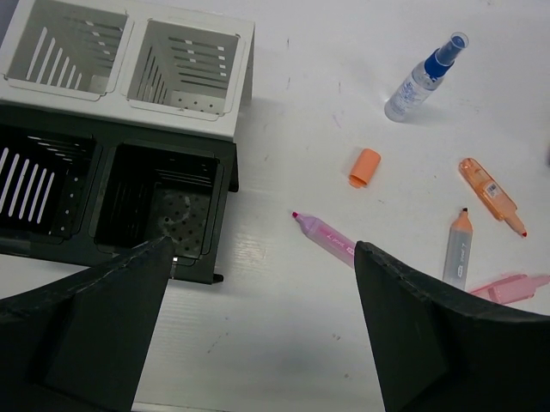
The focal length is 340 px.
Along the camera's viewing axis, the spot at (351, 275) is 37.4 cm out.
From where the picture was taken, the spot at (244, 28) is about 28.0 cm away.
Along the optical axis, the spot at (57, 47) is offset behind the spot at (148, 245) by 17.1 cm.
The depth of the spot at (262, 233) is 37.6 cm.
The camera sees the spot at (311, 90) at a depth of 41.7 cm.
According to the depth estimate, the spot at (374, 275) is 11.9 cm from the camera.
